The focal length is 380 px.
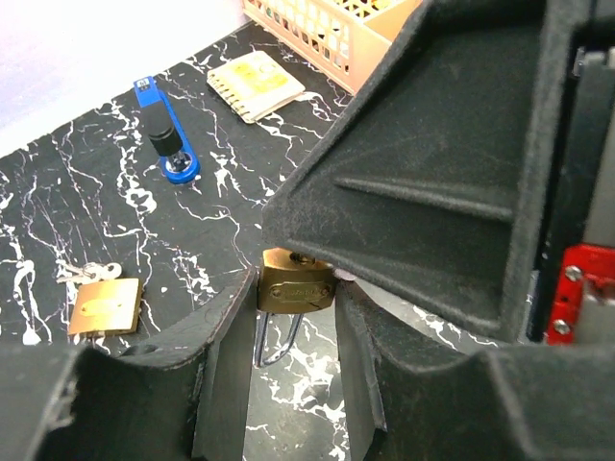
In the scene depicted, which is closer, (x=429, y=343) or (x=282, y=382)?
(x=429, y=343)

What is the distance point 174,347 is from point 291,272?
0.059 metres

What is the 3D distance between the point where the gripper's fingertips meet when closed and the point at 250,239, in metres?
0.207

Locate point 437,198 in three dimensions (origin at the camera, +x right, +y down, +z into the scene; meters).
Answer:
(0.030, -0.008, 0.082)

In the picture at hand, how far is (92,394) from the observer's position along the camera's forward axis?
3.9cm

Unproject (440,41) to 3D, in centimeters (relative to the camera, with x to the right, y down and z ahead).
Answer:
(2.8, -3.9, 7.5)

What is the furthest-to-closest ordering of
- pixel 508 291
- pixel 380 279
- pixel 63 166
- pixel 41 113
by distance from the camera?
pixel 41 113
pixel 63 166
pixel 380 279
pixel 508 291

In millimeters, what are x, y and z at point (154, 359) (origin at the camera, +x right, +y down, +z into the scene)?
(-24, 21, 63)

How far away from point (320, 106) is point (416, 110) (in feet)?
1.198

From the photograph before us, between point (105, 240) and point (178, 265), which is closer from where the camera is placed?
point (178, 265)

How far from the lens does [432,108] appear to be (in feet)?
0.265

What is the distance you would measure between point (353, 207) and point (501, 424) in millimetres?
72

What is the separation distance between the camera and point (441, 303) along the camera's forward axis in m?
0.080

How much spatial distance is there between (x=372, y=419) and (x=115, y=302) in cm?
29.9

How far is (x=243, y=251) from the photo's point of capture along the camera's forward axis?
345mm

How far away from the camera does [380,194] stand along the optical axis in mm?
94

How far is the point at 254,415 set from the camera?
274mm

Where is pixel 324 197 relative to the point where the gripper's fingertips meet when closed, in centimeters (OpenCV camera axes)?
(0.8, -2.9, -4.3)

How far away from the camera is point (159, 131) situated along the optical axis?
353 mm

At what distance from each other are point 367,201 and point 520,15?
49mm

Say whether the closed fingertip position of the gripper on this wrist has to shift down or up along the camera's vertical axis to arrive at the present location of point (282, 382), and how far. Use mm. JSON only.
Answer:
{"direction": "down", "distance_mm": 94}

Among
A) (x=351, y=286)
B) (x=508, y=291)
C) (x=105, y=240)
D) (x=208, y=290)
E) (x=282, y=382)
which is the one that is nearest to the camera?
(x=508, y=291)

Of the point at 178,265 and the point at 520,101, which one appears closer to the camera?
the point at 520,101

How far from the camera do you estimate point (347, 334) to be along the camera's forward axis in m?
0.107

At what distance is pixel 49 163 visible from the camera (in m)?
0.434

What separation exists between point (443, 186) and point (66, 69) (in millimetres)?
513

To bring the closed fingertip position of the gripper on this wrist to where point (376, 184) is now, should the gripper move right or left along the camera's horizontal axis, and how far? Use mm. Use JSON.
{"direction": "right", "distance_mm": 20}
